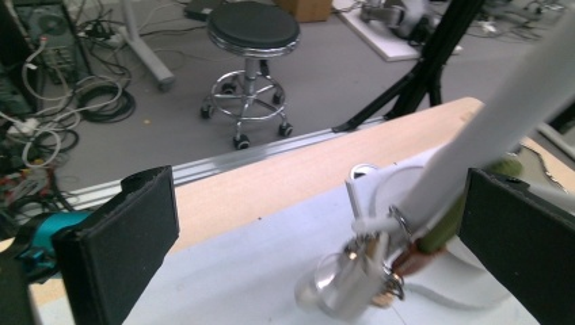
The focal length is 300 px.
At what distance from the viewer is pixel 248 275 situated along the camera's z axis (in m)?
0.27

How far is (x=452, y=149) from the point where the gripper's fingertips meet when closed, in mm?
67

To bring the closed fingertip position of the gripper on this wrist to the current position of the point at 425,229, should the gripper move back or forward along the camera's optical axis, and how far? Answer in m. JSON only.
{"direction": "forward", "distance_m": 0.040}

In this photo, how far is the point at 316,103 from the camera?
1.49 m

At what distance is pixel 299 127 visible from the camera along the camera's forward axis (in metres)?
1.36

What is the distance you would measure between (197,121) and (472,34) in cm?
235.5

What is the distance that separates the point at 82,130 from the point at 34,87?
26.8 cm

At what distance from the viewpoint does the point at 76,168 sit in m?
1.03

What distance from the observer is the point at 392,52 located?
191.5 cm

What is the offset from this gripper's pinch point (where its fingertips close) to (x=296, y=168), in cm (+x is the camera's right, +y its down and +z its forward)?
(0.2, 0.0, 27.1)

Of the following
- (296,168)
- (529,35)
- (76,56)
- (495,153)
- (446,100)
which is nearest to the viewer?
(495,153)

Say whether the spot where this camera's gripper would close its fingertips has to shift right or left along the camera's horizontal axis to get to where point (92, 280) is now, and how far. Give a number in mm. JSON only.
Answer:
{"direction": "left", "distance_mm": 46}

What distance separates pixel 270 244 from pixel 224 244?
45 millimetres

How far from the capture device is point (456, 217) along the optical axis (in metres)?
0.14

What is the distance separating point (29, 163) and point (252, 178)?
41.16 inches

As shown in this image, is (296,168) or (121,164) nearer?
(296,168)

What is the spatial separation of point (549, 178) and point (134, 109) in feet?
4.41

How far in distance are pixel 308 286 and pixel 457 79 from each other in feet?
6.62

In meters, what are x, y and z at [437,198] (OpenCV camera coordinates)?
(0.072, 0.017, 0.141)

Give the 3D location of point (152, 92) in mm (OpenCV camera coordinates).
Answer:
(-612, -317, 1329)

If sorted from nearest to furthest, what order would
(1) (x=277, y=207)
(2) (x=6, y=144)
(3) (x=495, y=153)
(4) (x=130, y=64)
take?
1. (3) (x=495, y=153)
2. (1) (x=277, y=207)
3. (2) (x=6, y=144)
4. (4) (x=130, y=64)

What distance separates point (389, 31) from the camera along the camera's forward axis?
2.10 m

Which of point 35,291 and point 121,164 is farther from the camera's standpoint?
point 121,164

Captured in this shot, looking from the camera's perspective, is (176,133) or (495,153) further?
(176,133)

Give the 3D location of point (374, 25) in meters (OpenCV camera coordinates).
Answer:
(0.634, -1.001, 2.130)

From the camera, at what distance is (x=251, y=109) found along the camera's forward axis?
52.23 inches

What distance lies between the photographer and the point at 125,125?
1184 mm
